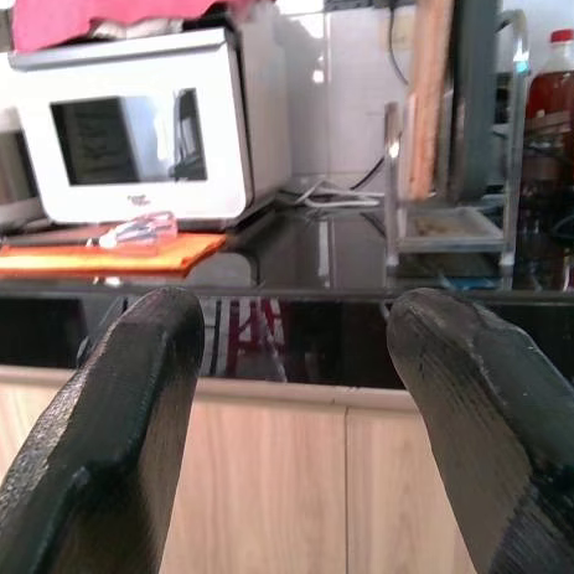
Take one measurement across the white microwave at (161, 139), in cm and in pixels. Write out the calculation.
Actual size ≈ 22.1 cm
Edge pixels: (142, 38), (177, 217)
Size in pixels = √((177 - 142)² + (217 - 38)²) = 182 px
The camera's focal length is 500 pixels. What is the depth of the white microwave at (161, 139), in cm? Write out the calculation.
Distance from the camera = focal length × actual size / size in pixels = 500 × 22.1 / 182 = 60.7 cm
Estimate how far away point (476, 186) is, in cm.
40.0
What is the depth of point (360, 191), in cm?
93.9
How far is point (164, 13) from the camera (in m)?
0.61
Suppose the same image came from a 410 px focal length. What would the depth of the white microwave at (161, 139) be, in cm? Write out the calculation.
Distance from the camera = focal length × actual size / size in pixels = 410 × 22.1 / 182 = 49.8 cm
